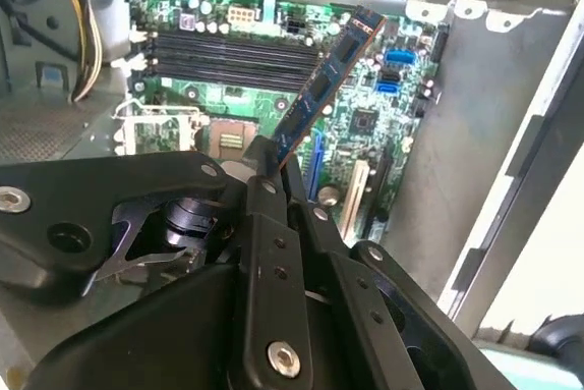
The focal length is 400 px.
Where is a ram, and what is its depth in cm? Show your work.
Pixel: (325, 84)
Endpoints: (277, 153), (373, 11)
Apparent size = sqrt((373 - 277)**2 + (153 - 11)**2) = 171 px
Real size ~ 5.9 cm
Distance = focal length * real size / apparent size = 400 * 5.9 / 171 = 13.8 cm
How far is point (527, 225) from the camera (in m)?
0.203
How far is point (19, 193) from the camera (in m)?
0.071
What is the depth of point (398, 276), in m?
0.109
